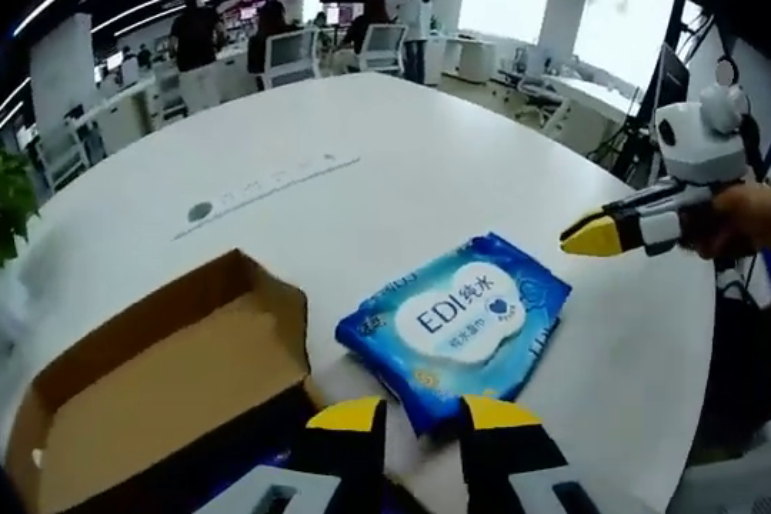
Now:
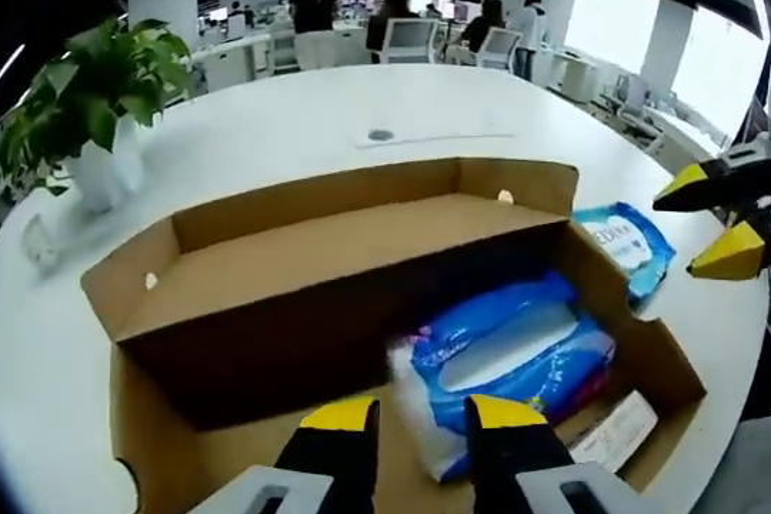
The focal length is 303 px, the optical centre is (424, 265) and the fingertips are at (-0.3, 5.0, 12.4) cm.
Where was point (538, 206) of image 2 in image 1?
[289, 342]
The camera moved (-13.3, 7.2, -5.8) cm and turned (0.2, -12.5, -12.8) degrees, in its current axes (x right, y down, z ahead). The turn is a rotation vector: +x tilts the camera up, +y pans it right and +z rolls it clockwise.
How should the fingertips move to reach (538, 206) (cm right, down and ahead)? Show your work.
Match in image 1: (289, 342)
Lens distortion: too large to triangulate
Estimated depth ≈ 21.8 cm
Right of the camera ≈ 8.8 cm
Down from the camera ≈ -4.5 cm
From the fingertips = (right, down, depth) − fingertips = (8.8, -4.5, 21.8) − (-0.3, 5.0, 12.4) = (9.1, -9.5, 9.4) cm
Between the fingers? no
